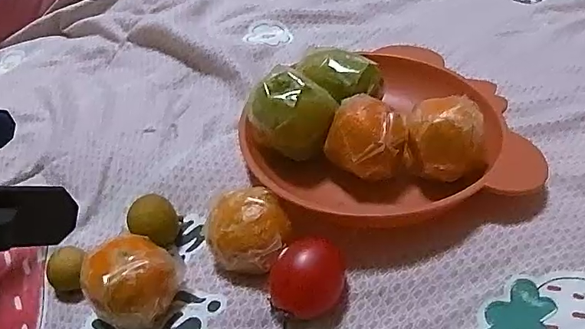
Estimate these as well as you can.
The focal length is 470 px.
Query: In the picture, would the red tomato located at (309, 271) be moved right or left to get to the orange plate located at (415, 74)?
Result: right
Query: The orange plate located at (415, 74) stays put while the red tomato located at (309, 271) is moved to it. Is that move closer to the camera or farther from the camera?
Result: farther
Query: Does the red tomato located at (309, 271) span more than 5 cm in width?
Result: No
